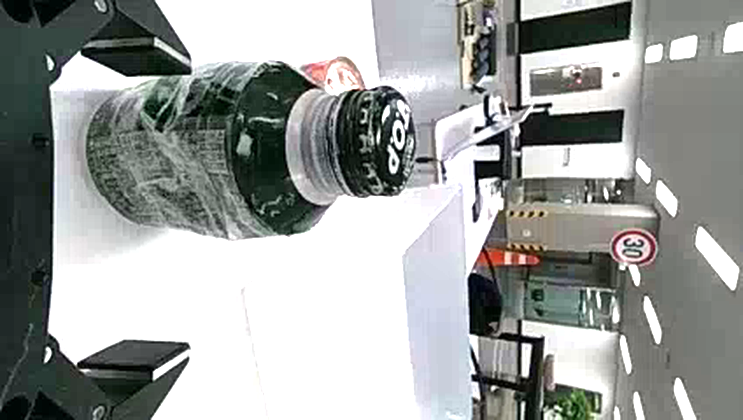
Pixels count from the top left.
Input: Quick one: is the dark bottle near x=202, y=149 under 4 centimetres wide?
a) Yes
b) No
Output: b
